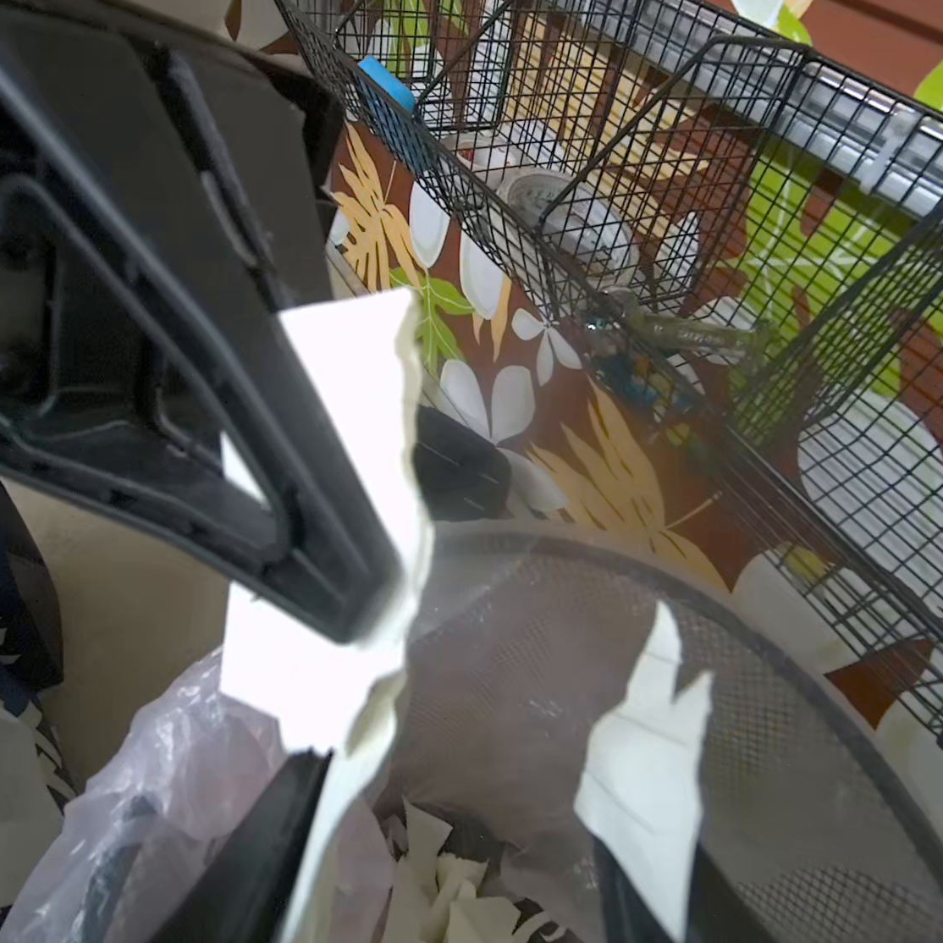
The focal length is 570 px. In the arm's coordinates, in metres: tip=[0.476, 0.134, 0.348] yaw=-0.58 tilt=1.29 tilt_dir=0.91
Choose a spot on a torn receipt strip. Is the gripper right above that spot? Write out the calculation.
Torn receipt strip: pixel (383, 426)
Spot straight below the gripper: (357, 927)
Gap right in the picture ≈ -0.023 m (measured parallel to the ground, though from here the point appears right of the landing spot)
Gap up in the picture ≈ 0.016 m
Picture right, in the arm's axes = (cos(yaw), sin(yaw)) = (cos(-0.58), sin(-0.58)) = (0.836, -0.548)
Picture up, in the arm's axes = (-sin(yaw), cos(yaw)) = (0.548, 0.836)
Move = gap right * picture right + gap up * picture up = -0.023 * (0.836, -0.548) + 0.016 * (0.548, 0.836) = (-0.010, 0.026) m
New position = tip + move = (0.476, 0.134) + (-0.010, 0.026) = (0.466, 0.160) m
Length of the move = sqrt((-0.010)^2 + 0.026^2) = 0.028 m
Lined up (within 0.02 m)? 0.028 >= 0.02, so no
